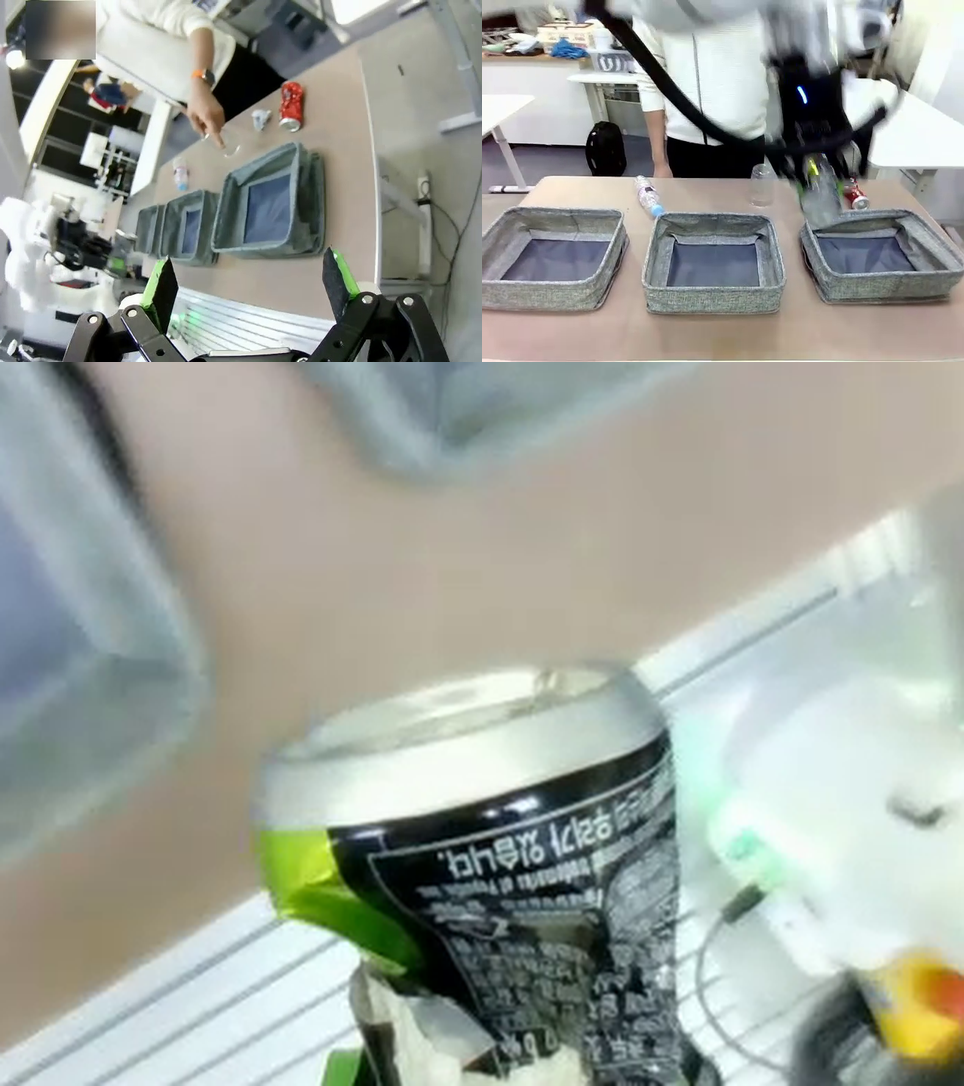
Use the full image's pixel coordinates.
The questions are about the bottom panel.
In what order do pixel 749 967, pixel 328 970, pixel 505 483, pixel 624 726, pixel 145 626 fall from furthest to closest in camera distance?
pixel 749 967 → pixel 328 970 → pixel 505 483 → pixel 145 626 → pixel 624 726

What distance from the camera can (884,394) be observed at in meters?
0.440

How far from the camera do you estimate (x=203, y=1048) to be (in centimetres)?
58.6

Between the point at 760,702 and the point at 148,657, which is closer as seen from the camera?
the point at 148,657

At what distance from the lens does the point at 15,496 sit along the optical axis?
0.350 metres

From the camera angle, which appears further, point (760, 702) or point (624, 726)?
point (760, 702)

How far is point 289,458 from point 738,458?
0.640 ft

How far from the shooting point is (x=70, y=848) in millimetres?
394

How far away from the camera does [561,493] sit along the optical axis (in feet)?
1.358

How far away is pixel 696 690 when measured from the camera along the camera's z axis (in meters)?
0.620

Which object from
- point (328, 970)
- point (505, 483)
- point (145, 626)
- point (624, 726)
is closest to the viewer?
point (624, 726)

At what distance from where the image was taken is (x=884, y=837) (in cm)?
49.5

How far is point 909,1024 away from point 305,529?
536mm

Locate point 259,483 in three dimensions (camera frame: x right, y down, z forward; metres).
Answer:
(-0.086, -0.096, 0.381)

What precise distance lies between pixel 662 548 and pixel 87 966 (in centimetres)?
31.1

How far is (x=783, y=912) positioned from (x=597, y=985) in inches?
22.31

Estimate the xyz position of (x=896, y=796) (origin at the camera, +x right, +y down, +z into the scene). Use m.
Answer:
(0.218, 0.034, 0.498)

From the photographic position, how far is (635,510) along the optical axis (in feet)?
1.392

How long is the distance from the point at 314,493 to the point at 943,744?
35.0 cm

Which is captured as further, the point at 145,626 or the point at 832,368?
the point at 832,368

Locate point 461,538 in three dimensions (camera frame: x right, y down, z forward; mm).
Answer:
(-8, -76, 407)

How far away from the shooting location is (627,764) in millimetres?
108

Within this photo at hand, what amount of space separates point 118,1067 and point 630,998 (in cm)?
55.3
